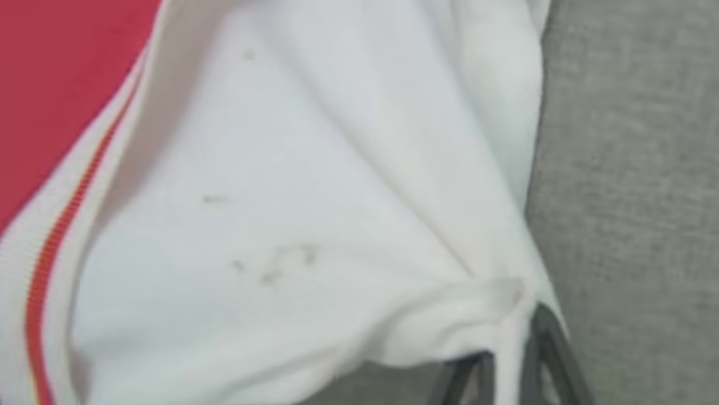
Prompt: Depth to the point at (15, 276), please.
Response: The camera is 16.0 centimeters from the point at (15, 276).

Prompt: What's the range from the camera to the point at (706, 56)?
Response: The camera is 13.7 centimeters from the point at (706, 56).

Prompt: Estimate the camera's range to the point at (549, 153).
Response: Close to 14.4 centimeters.

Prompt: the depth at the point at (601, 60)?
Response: Depth: 14.5 centimeters.

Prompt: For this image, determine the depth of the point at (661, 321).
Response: The camera is 12.5 centimeters from the point at (661, 321).

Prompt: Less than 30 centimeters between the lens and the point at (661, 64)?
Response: Yes

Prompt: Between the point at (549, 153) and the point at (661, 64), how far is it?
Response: Close to 3.2 centimeters.

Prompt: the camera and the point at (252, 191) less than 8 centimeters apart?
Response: No

